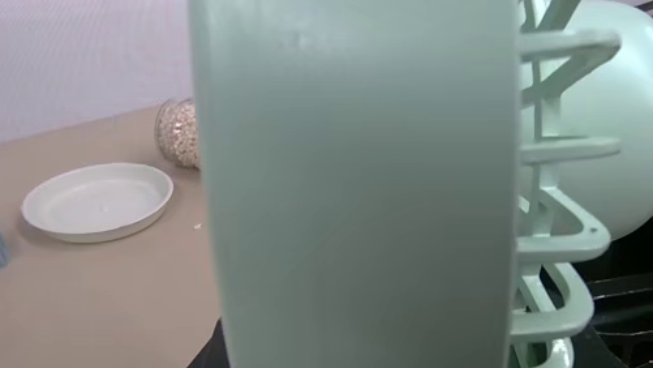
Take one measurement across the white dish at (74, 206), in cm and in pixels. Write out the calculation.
True span ≈ 10.7 cm
Endpoints: (21, 213), (172, 194)
Span in the image = √((172 - 21)² + (213 - 194)²) = 152 px
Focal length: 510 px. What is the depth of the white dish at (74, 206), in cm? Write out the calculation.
Distance from the camera = focal length × true span / span in the image = 510 × 10.7 / 152 = 35.9 cm
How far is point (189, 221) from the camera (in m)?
0.40
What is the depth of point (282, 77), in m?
0.05
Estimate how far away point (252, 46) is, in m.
0.05
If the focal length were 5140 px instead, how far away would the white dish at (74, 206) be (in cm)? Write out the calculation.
Distance from the camera = focal length × true span / span in the image = 5140 × 10.7 / 152 = 361.8 cm
